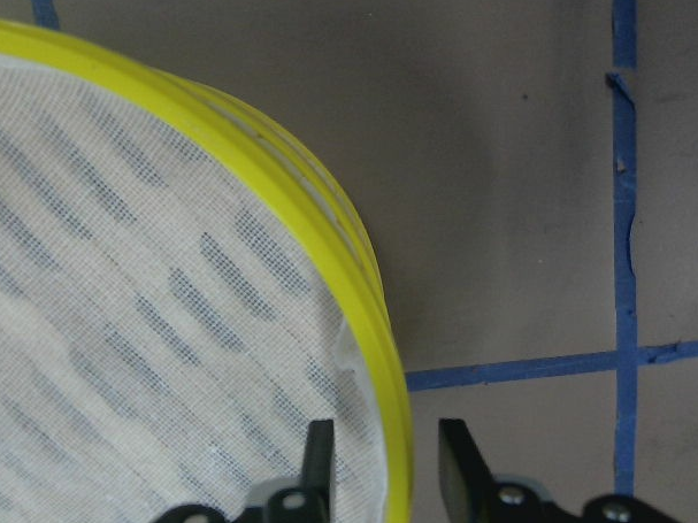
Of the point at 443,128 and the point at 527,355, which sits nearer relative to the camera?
the point at 443,128

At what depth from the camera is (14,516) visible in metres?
0.178

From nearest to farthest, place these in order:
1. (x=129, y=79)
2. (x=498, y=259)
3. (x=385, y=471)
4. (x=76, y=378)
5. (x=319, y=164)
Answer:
(x=129, y=79) → (x=385, y=471) → (x=76, y=378) → (x=319, y=164) → (x=498, y=259)

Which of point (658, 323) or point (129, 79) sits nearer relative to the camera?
point (129, 79)

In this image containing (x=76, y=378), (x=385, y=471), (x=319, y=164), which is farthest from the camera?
(x=319, y=164)

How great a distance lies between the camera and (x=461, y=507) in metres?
0.127

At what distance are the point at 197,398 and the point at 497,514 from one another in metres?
0.098

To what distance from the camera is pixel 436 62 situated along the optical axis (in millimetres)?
228

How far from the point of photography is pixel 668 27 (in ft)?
0.738

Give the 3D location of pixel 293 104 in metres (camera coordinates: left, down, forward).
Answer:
(0.024, -0.068, 0.232)

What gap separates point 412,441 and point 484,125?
0.493ft

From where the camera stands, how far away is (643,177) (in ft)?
0.784

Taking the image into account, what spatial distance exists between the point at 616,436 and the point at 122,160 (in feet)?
0.845

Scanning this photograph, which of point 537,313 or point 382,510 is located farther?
point 537,313

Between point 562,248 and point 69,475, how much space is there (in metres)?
0.217

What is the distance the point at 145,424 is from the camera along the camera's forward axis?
0.170 metres

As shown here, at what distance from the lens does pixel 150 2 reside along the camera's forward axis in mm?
222

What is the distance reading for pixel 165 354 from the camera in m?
0.164

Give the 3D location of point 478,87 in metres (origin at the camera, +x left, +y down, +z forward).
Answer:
(-0.056, -0.075, 0.230)

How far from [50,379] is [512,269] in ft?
0.626

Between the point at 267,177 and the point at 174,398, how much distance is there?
88 mm

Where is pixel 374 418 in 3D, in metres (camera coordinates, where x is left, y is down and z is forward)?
(-0.006, 0.039, 0.133)

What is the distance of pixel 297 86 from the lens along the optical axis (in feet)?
0.754
